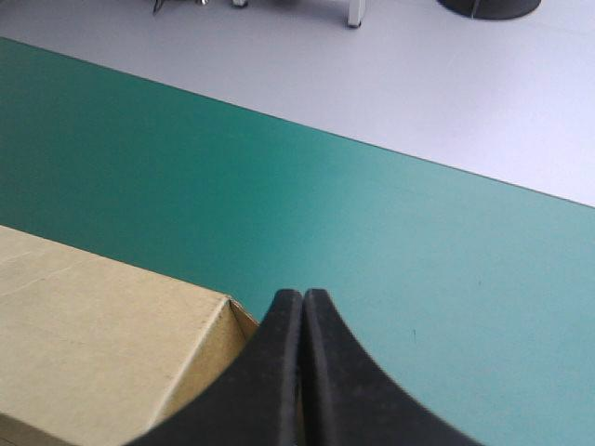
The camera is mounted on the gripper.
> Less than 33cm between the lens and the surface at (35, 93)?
Nope.
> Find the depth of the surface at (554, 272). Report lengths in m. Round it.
0.48
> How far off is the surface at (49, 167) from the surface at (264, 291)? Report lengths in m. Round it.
0.34
